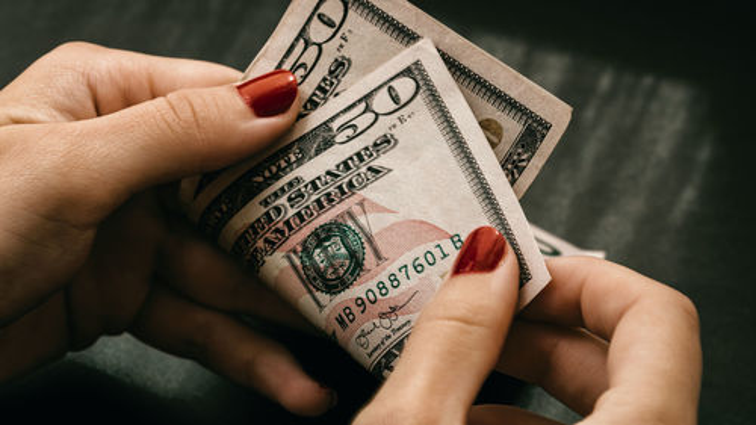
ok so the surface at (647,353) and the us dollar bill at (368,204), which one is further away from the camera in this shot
The us dollar bill at (368,204).

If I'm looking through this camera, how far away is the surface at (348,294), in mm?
Approx. 183 millimeters.

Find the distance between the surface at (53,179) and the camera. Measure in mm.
Approx. 162 millimeters.

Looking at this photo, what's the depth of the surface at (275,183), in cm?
Approx. 18.5 centimeters.

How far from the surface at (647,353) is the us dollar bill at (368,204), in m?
Approx. 0.072 meters.

